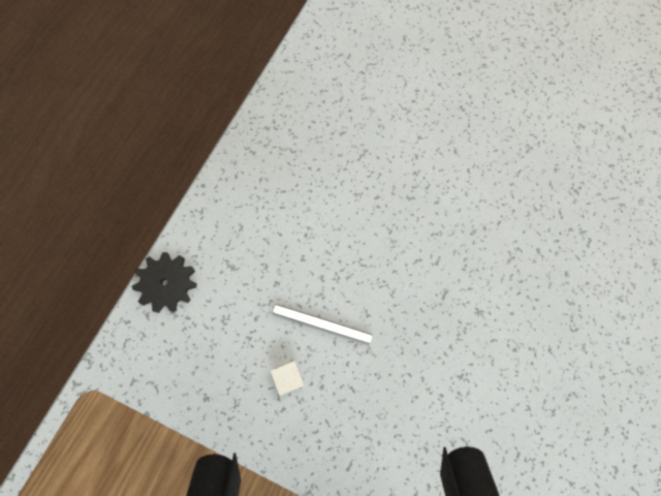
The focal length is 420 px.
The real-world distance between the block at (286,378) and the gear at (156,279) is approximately 12.6 centimetres.
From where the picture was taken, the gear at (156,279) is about 32.5 centimetres away.
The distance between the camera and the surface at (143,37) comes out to 111.3 centimetres.
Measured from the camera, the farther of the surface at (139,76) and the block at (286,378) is the surface at (139,76).
